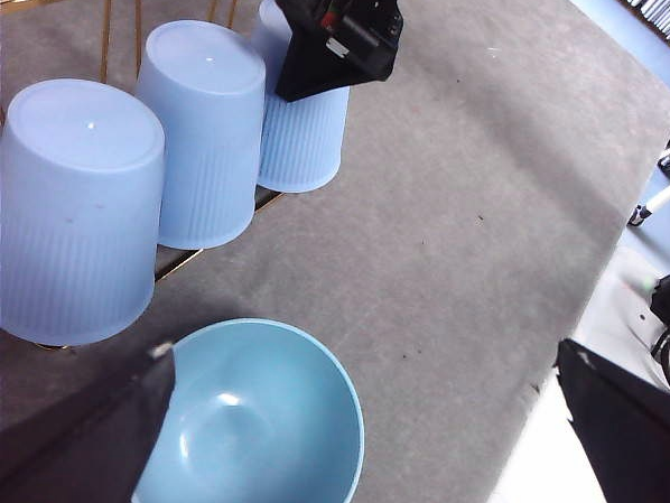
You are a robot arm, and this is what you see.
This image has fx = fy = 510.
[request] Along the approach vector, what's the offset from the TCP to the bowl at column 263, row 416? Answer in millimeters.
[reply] 146
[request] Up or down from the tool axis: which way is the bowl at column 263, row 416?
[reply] down
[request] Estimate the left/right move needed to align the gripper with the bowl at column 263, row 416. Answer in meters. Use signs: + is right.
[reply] -0.06
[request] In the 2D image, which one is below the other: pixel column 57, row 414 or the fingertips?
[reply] pixel column 57, row 414
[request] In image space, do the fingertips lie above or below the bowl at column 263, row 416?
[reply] above
